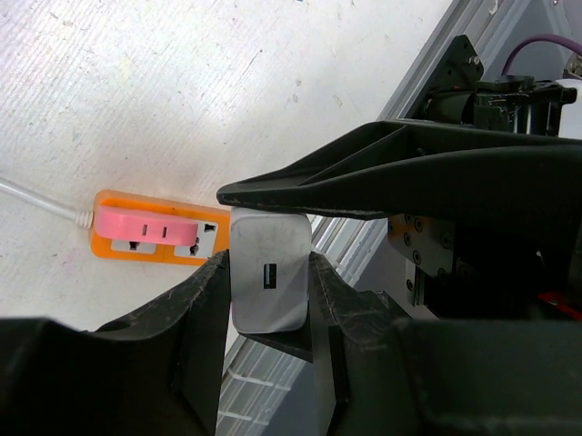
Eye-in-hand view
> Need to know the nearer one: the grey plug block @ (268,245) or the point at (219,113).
The grey plug block @ (268,245)
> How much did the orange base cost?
The photo can't tell me its price.
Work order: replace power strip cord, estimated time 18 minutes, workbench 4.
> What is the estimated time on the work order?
18 minutes
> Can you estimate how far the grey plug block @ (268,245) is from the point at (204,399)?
Approx. 5.9 cm
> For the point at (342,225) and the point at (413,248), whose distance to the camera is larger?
The point at (342,225)
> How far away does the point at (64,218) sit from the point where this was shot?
Approx. 28.3 cm
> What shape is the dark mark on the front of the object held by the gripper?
A small upright rectangle
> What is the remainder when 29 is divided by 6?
The remainder is 5.
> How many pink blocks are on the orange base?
There is one pink block on the orange base.
